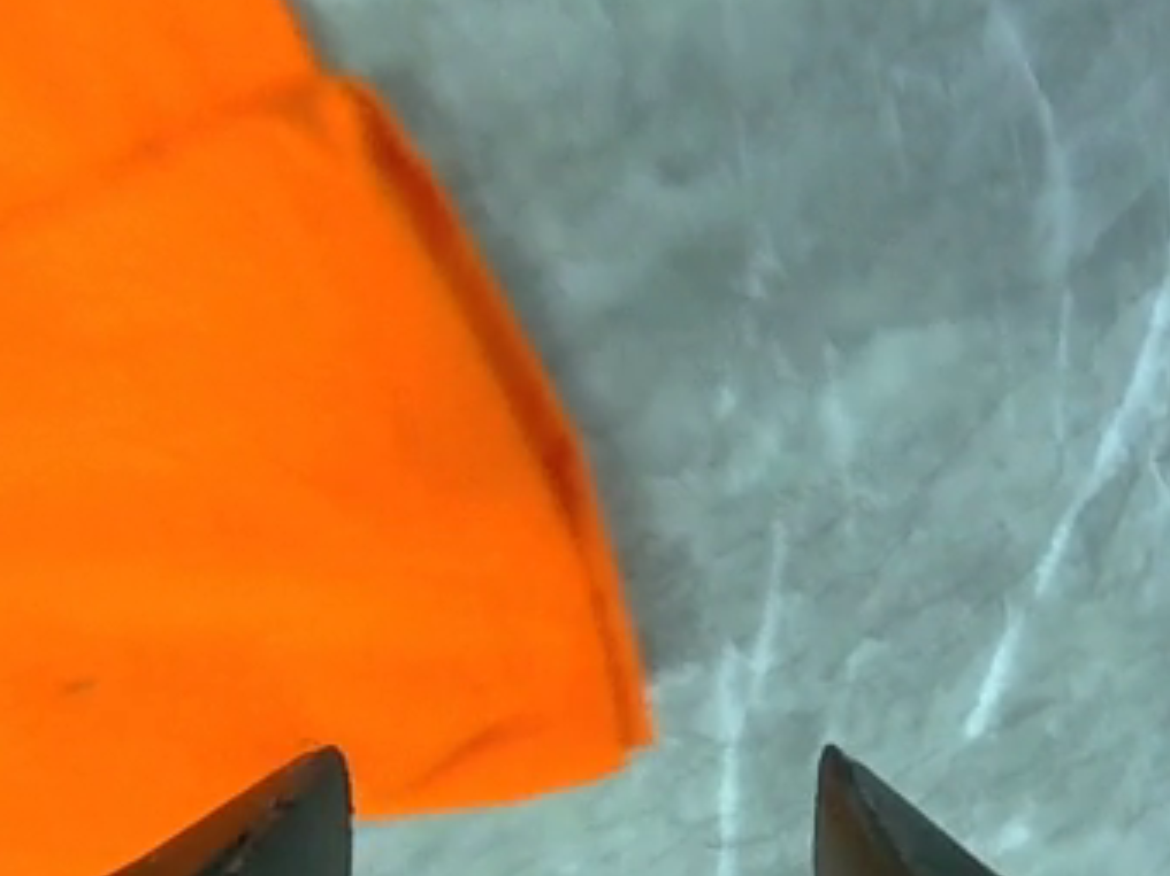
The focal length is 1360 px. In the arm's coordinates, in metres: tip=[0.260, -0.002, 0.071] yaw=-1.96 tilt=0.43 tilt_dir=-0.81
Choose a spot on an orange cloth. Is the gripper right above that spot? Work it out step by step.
Orange cloth: at (32, 436)
Where the gripper would land: (513, 549)
Error right in the picture ≈ -0.063 m
Error up in the picture ≈ 0.023 m
Picture right, in the arm's axes = (cos(yaw), sin(yaw)) = (cos(-1.96), sin(-1.96)) = (-0.379, -0.925)
Picture up, in the arm's axes = (-sin(yaw), cos(yaw)) = (0.925, -0.379)
Move = error right × picture right + error up × picture up = -0.063 × (-0.379, -0.925) + 0.023 × (0.925, -0.379) = (0.045, 0.050) m
Goal = tip + move = (0.260, -0.002) + (0.045, 0.050) = (0.305, 0.048) m
Distance to move = √(0.045² + 0.050²) = 0.067 m
Lined up (within 0.02 m)? 0.067 ≥ 0.02, so no
